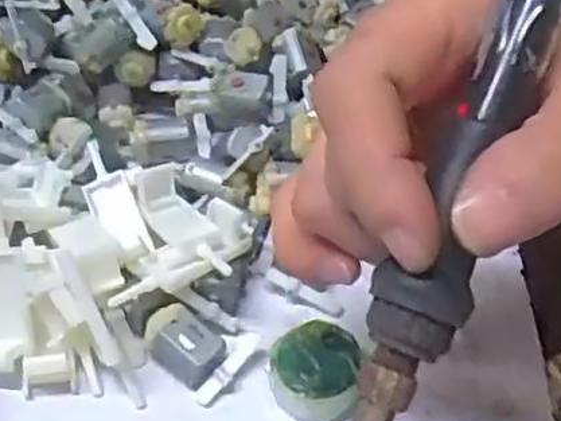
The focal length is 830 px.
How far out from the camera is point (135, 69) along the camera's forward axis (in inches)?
14.81

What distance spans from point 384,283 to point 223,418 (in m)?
0.123

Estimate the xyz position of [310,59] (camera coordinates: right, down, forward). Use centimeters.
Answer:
(1.4, -7.0, 38.9)

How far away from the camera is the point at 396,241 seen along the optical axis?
0.579 ft

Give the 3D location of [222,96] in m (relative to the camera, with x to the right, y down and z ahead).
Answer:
(-0.025, -0.050, 0.363)

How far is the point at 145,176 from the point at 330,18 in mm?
152

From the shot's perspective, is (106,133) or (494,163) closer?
(494,163)

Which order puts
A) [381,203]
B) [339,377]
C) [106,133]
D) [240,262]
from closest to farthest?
1. [381,203]
2. [339,377]
3. [240,262]
4. [106,133]

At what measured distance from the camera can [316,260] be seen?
22.7 centimetres

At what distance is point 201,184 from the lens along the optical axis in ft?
1.143

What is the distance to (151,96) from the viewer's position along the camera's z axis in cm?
38.9

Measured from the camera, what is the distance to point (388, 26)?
0.607ft

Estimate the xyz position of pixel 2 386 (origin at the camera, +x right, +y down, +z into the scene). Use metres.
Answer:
(-0.097, 0.062, 0.290)

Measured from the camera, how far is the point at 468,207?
0.175 metres

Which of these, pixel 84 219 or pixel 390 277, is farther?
pixel 84 219

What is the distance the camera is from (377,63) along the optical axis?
17.9 centimetres

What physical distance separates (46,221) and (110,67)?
0.334 ft

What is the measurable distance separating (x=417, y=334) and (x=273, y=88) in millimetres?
202

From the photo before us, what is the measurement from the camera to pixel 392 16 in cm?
18.7

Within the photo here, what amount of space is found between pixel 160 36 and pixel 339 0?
4.12 inches

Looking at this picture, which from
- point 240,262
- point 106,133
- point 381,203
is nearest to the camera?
point 381,203

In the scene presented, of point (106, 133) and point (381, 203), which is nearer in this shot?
point (381, 203)

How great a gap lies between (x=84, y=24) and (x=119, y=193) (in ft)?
0.345
